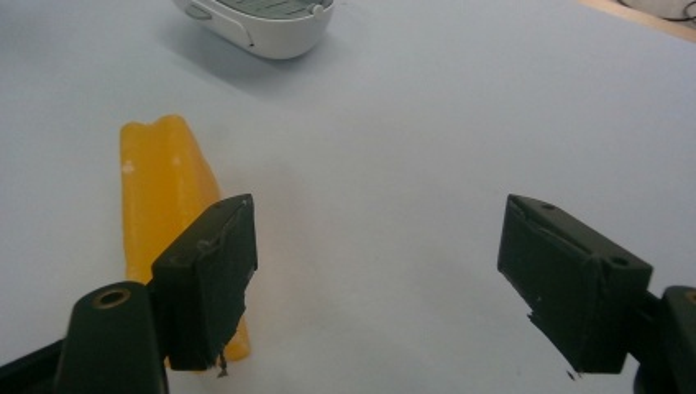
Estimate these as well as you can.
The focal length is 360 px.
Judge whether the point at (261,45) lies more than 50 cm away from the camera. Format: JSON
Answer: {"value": false}
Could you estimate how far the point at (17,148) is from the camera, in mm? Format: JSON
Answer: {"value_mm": 238}
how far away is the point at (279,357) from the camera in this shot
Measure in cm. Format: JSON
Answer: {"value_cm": 18.0}
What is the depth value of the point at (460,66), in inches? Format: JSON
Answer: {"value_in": 11.4}
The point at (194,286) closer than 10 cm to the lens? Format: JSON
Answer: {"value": true}
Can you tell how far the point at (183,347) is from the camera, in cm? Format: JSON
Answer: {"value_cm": 6.9}
